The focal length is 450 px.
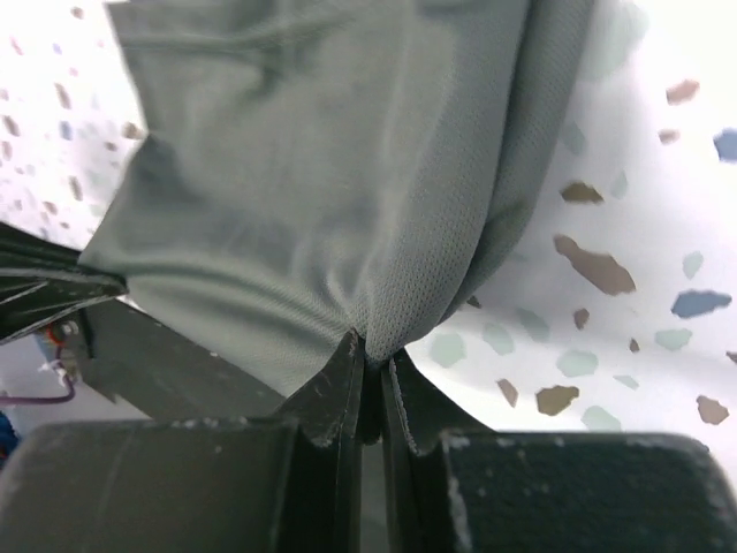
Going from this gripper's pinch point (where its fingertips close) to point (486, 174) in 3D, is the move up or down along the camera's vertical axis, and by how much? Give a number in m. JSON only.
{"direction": "up", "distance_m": 0.051}

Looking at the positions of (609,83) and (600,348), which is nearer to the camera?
(609,83)

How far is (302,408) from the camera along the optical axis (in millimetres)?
82

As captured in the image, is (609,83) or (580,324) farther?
(580,324)

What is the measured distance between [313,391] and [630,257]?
0.390 ft

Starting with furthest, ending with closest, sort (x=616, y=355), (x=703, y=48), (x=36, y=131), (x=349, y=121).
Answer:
(x=36, y=131) > (x=349, y=121) > (x=616, y=355) > (x=703, y=48)

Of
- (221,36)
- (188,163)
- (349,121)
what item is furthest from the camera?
(188,163)

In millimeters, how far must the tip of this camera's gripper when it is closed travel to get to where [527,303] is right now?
68

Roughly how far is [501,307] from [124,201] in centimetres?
20.9

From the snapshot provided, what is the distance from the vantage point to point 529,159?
0.491 feet

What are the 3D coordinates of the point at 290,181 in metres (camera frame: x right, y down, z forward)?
(-0.041, -0.049, 0.216)

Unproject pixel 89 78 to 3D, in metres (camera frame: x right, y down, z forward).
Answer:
(-0.189, -0.134, 0.294)

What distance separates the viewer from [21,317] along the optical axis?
0.814 ft

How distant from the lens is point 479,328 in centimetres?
19.5

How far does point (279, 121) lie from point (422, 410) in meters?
0.174

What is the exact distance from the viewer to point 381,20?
0.169 meters

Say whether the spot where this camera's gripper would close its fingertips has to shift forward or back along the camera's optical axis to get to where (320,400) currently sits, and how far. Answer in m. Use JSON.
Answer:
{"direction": "back", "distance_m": 0.063}

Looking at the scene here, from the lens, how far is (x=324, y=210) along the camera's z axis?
20.6cm

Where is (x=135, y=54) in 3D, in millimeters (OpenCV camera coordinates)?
(-136, -128, 251)

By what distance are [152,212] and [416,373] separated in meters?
0.203

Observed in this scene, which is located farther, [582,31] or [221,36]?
[221,36]

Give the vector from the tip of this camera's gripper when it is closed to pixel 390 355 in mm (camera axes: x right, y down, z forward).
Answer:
(5, 0, -34)

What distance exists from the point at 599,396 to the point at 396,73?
5.79 inches

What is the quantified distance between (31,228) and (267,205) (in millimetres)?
357

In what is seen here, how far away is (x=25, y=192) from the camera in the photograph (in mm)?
417

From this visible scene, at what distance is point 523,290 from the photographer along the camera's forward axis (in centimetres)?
17.7

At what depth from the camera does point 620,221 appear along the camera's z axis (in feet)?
0.491
